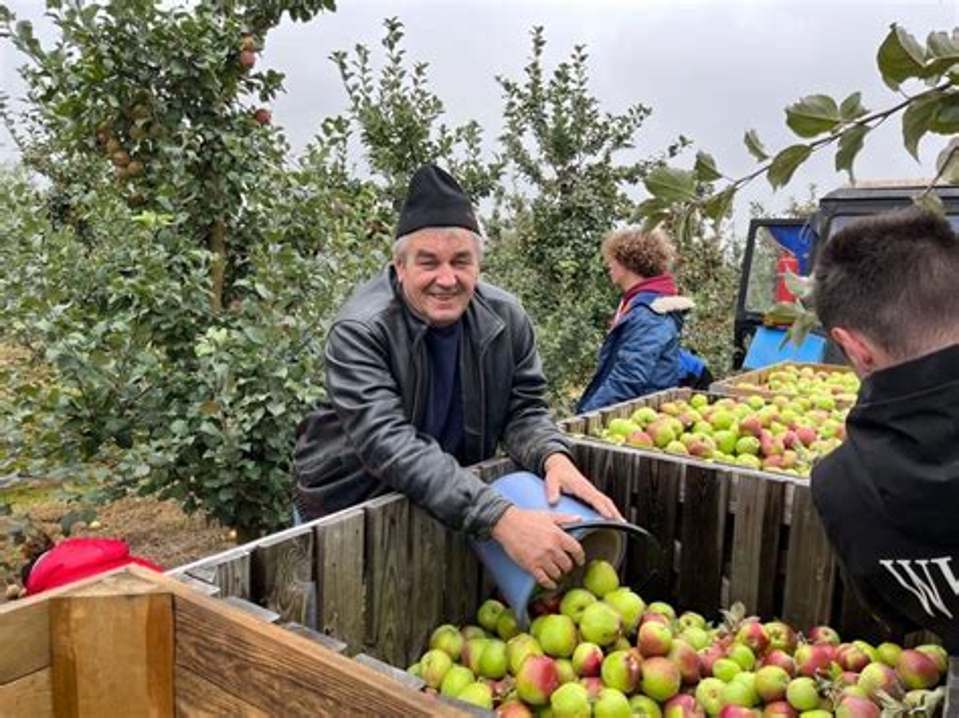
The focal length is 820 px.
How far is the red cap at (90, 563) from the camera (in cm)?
180.3
